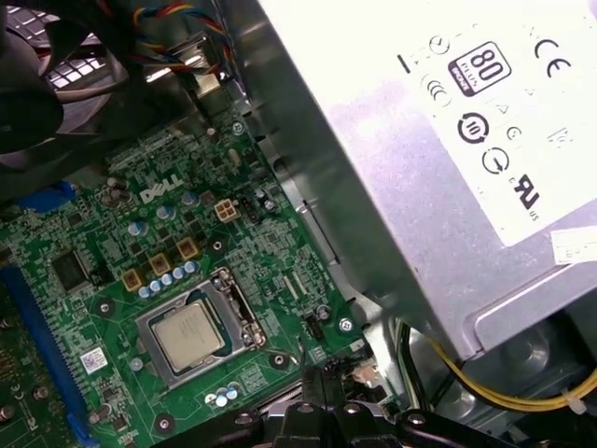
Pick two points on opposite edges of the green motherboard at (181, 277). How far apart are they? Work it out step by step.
Actual span ≈ 16.2 cm
Edge pixels: (48, 337), (302, 223)
Span in the image = sqrt((302 - 48)^2 + (337 - 223)^2) = 278 px
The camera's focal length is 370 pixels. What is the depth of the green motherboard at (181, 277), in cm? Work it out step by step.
Distance = focal length * actual span / span in the image = 370 * 16.2 / 278 = 21.6 cm
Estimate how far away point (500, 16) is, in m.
0.079
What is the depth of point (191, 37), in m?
0.181
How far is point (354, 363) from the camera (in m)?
0.201
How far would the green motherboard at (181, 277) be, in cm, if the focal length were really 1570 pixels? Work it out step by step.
Distance = focal length * actual span / span in the image = 1570 * 16.2 / 278 = 91.5 cm
